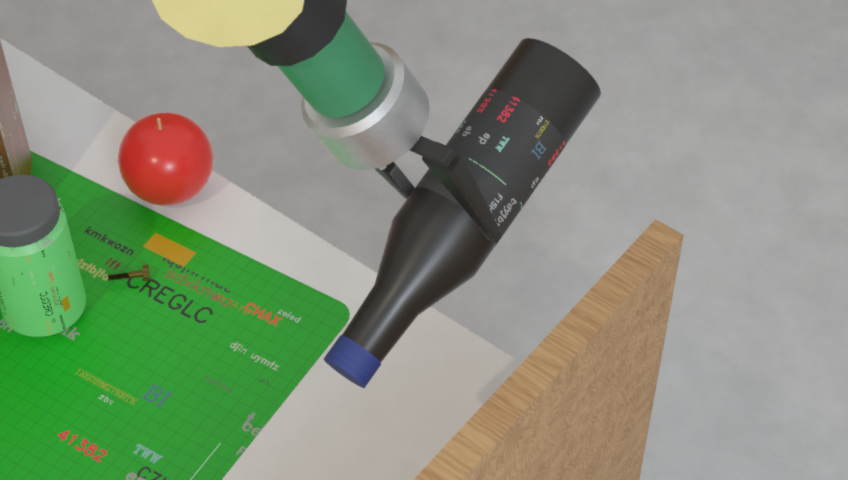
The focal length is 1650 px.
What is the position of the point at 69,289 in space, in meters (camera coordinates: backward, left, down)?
(-1.152, 0.248, 0.035)

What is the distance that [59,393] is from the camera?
1.144 meters

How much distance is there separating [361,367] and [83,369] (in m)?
0.284

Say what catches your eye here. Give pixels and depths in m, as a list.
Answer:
- bolt (132, 274): 1.203 m
- bottle (440, 226): 0.962 m

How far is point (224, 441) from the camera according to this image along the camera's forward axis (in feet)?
3.669

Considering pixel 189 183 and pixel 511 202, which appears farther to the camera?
pixel 189 183

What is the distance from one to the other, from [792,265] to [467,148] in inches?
44.07

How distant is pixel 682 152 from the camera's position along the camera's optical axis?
6.997 feet

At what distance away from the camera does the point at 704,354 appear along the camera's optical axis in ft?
6.311

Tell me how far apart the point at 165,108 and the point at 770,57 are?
821 millimetres

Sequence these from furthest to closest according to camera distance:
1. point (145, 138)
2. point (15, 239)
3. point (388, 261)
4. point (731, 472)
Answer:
point (731, 472) → point (145, 138) → point (15, 239) → point (388, 261)

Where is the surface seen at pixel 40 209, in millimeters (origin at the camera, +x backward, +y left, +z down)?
(-1101, 256, -20)

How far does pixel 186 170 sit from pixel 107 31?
1126mm

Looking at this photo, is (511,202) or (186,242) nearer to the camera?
(511,202)

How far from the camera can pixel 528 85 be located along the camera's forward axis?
3.230 ft

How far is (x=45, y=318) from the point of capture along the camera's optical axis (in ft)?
3.788

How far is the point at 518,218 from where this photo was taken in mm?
2060

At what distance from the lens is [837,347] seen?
1.930 metres
